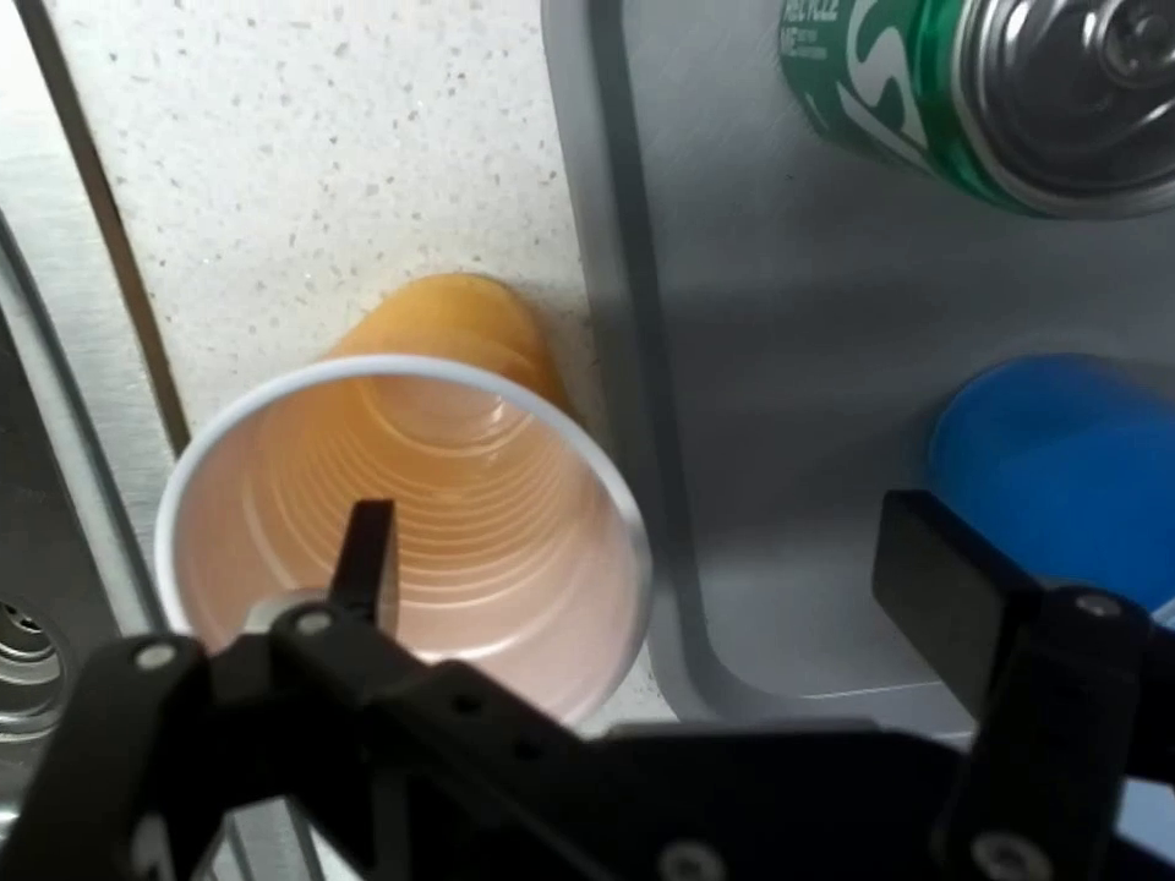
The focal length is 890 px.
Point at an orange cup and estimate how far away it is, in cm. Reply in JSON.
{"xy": [487, 515], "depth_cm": 24.8}
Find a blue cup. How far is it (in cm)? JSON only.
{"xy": [1086, 452], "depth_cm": 20.3}
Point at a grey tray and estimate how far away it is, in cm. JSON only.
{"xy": [755, 282], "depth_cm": 25.3}
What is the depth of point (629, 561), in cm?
16.3
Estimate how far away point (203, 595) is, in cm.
17.7
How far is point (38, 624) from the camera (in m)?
0.508
